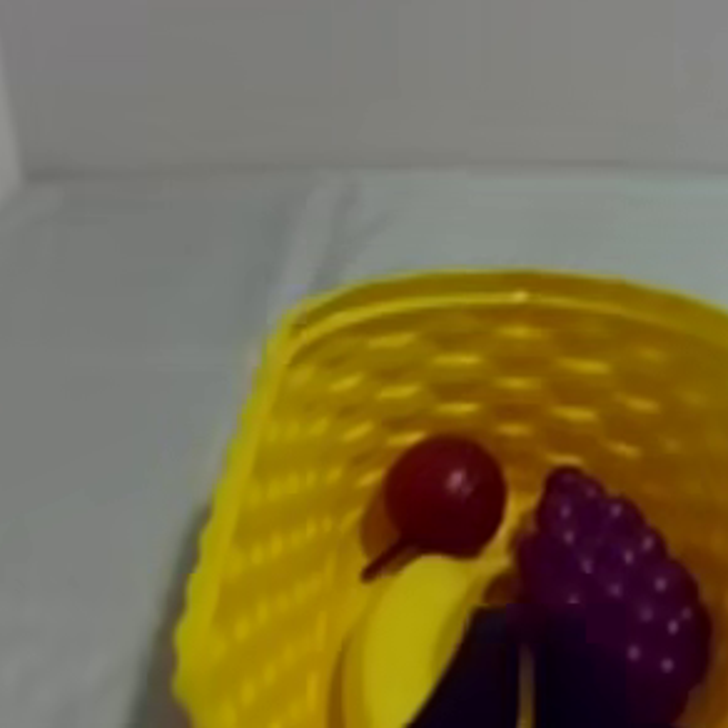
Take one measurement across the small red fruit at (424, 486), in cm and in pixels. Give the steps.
Physical span ≈ 4.4 cm
Edges: (415, 445), (439, 555)
Span in the image = √((439 - 415)² + (555 - 445)²) = 113 px
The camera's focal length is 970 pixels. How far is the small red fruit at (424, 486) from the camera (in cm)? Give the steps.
Distance from the camera = focal length × physical span / span in the image = 970 × 4.4 / 113 = 37.8 cm
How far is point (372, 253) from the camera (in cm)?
60.2
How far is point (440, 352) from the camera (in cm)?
38.2
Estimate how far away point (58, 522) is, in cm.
41.0
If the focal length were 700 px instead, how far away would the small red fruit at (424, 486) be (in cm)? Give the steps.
Distance from the camera = focal length × physical span / span in the image = 700 × 4.4 / 113 = 27.3 cm
